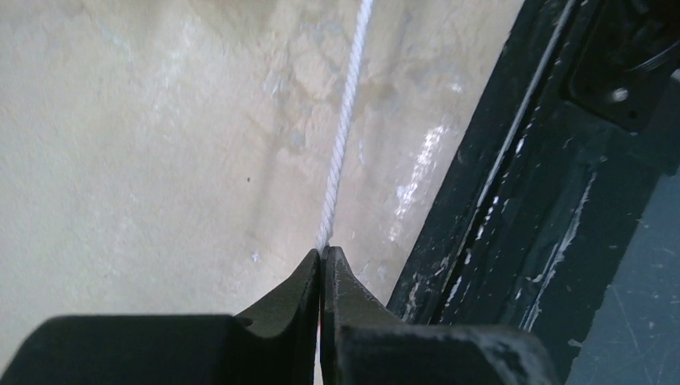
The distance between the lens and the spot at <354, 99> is 0.23 meters.
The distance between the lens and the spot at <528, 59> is 0.25 meters.
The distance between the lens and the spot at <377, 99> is 0.23 meters.
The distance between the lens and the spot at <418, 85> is 0.24 meters.
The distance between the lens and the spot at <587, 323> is 0.26 meters.
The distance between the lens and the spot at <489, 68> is 0.24 meters.
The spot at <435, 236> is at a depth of 0.25 meters.
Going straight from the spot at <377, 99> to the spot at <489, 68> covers 0.09 meters.
